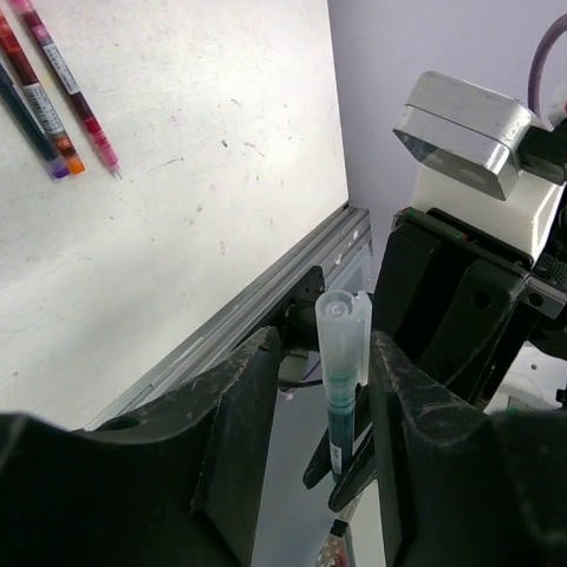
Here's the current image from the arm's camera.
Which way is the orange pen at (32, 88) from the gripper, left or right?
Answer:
Left
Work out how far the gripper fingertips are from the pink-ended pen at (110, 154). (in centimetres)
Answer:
26.7 cm
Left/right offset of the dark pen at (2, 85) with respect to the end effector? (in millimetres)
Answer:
190 mm left
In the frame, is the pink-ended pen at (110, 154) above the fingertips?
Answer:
Yes
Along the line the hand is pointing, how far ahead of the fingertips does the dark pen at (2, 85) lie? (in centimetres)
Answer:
17.5 cm
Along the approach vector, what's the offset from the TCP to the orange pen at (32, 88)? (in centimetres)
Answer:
18.5 cm
